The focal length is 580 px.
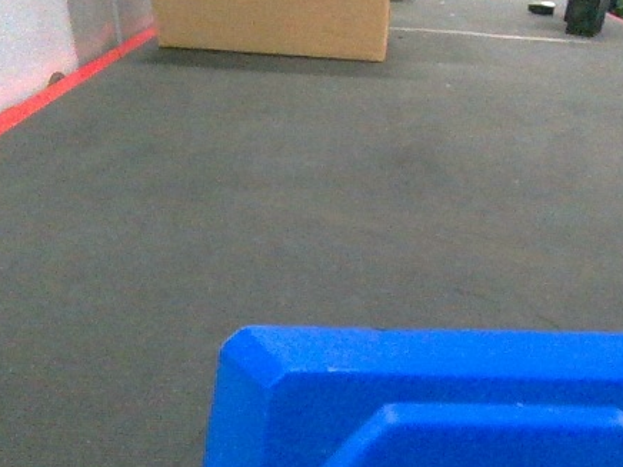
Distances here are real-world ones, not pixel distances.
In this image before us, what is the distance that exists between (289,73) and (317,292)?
0.685 metres

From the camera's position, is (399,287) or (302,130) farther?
(302,130)

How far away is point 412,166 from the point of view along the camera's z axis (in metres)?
0.709

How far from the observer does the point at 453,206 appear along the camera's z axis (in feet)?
2.030

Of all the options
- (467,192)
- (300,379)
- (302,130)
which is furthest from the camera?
(302,130)

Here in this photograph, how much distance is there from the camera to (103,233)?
0.565 m

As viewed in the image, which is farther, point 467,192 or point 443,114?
point 443,114

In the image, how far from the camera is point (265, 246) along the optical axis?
1.780 feet

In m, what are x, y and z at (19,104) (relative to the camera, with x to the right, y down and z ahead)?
(-0.433, -0.192, 0.906)

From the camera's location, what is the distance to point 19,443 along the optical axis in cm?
35.2

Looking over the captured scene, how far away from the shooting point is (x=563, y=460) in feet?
0.189

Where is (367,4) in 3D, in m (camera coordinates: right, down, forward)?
(0.109, -0.436, 1.101)

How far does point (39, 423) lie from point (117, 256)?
0.189 metres

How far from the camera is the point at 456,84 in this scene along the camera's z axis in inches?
40.86

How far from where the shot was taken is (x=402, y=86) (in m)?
1.016

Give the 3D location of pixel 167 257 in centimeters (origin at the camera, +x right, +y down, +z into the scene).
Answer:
(-12.6, 2.2, 52.6)

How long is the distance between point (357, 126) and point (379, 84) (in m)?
0.225

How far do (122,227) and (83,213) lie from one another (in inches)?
2.17

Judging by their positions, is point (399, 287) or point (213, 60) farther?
point (213, 60)

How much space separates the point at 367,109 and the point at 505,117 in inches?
8.46

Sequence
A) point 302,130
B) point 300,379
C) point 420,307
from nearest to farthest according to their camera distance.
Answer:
point 300,379
point 420,307
point 302,130

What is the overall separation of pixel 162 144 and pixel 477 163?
15.87 inches

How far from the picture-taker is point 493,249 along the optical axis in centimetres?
53.8
